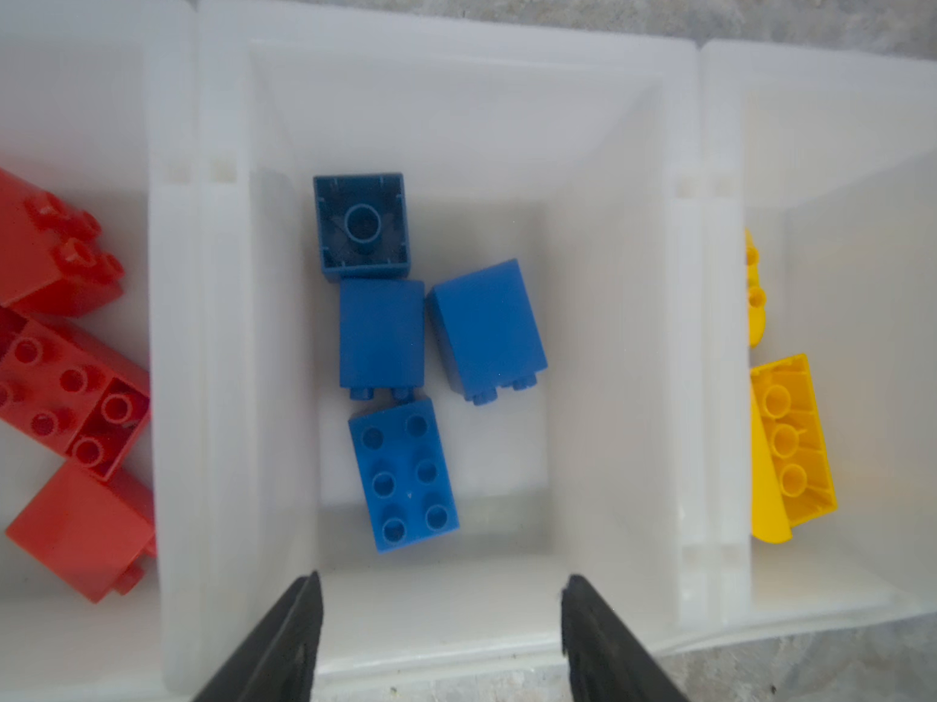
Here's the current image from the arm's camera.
Which direction, left or right, would a camera pan that heads away from the red bin at 58,89?
Options: right | left
right
To tow the yellow bin at 874,182 closer to the centre of the photo, which side of it should the rope be tied to, right or left?
Options: right | left
left
